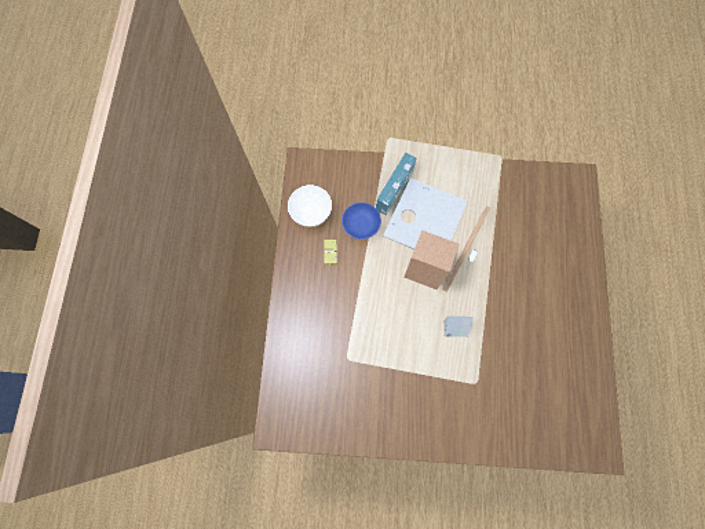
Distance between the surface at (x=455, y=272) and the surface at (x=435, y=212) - 0.164 m
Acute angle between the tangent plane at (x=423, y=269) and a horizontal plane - 89 deg
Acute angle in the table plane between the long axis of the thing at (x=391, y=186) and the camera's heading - 31 deg
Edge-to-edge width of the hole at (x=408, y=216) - 0.040 m
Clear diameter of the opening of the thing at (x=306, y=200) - 0.105 m
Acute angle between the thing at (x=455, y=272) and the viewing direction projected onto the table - 30 deg
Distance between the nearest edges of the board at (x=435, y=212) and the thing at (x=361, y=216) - 0.020 m
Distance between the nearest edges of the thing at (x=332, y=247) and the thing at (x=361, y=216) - 0.030 m
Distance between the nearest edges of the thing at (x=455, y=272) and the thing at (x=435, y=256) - 0.012 m
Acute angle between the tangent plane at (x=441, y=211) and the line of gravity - 90 deg
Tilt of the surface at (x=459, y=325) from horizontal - 56 deg
